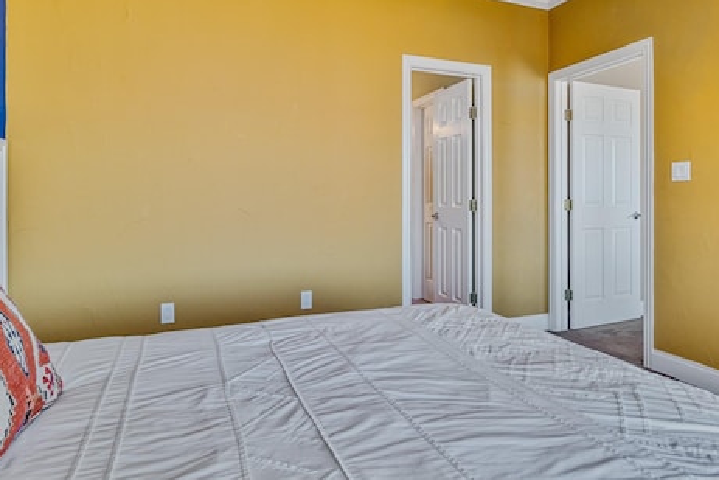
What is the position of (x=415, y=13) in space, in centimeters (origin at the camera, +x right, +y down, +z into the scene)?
(40, -162, 318)

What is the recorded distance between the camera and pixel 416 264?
15.9 ft

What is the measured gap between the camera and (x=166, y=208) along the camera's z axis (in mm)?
2791

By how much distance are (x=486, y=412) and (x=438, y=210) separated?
11.2 ft

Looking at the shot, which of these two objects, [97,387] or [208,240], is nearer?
[97,387]

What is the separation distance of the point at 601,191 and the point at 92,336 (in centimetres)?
377

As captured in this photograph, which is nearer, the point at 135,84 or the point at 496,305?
the point at 135,84

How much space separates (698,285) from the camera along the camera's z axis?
2552 mm

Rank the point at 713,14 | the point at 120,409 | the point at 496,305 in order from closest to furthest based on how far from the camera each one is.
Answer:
the point at 120,409
the point at 713,14
the point at 496,305

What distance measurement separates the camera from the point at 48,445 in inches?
37.4

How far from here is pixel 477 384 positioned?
115cm

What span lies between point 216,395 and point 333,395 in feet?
0.90

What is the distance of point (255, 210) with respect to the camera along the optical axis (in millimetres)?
2942

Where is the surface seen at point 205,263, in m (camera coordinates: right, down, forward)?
(-0.90, 0.13, 2.88)

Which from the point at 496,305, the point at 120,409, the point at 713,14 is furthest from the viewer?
the point at 496,305

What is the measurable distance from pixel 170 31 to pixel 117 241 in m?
1.23

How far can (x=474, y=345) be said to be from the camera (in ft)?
4.74

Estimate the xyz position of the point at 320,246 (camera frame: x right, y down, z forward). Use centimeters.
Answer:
(-24, 3, 310)

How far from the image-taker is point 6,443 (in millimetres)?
912

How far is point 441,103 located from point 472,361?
10.5 feet

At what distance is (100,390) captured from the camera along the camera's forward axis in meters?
1.20

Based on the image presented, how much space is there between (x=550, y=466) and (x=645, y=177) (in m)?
2.65
